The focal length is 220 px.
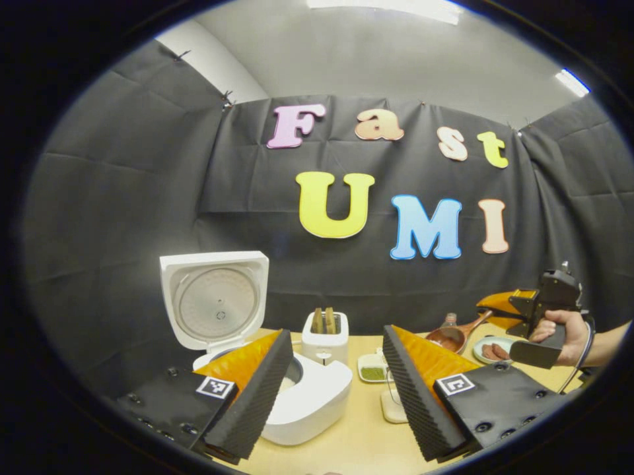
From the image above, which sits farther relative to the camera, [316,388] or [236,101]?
[236,101]

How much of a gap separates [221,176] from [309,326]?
0.889m

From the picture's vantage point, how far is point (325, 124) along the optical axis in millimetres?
957

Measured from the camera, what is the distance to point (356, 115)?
93.7 centimetres

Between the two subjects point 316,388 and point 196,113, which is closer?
point 316,388

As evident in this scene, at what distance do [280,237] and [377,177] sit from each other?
1.781 feet

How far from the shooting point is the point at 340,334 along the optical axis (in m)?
0.549

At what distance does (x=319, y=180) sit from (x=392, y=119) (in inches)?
22.64

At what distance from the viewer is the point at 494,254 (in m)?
0.790

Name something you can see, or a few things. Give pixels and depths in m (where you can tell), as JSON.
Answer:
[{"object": "white toaster", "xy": [325, 336], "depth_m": 0.532}, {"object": "white rice cooker", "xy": [305, 396], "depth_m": 0.261}, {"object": "wooden spoon", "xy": [452, 338]}]

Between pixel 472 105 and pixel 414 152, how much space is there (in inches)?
75.28

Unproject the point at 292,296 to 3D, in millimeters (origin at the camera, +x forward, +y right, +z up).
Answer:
(924, -113, -306)

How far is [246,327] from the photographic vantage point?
0.490 m

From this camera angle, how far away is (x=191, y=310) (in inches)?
13.98

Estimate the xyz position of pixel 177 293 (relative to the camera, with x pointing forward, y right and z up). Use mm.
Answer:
(321, -266, -116)

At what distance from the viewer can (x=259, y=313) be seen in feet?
1.682

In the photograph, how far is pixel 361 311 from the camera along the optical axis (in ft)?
2.920

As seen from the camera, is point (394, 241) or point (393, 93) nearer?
point (394, 241)
